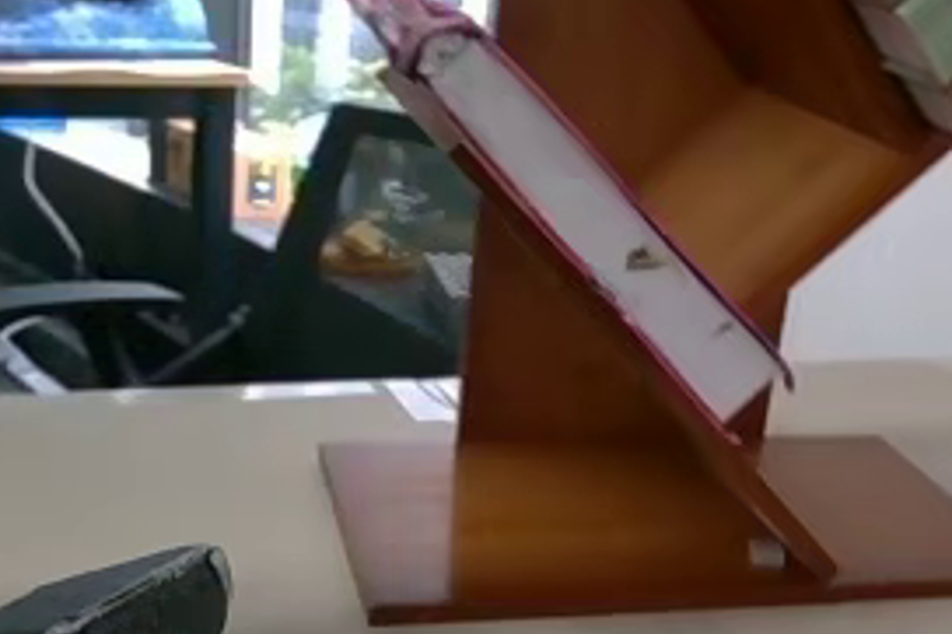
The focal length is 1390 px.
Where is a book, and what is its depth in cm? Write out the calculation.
Pixel: (558, 169)
Opposite edges: (525, 223), (596, 155)
Apparent size = √((596 − 525)² + (223 − 155)²) = 98 px
True size ≈ 3.3 cm
Depth = focal length × true size / apparent size = 1390 × 3.3 / 98 = 46.8 cm
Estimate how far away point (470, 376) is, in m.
0.662
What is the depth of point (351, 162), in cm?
122.1
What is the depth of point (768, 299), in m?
0.546
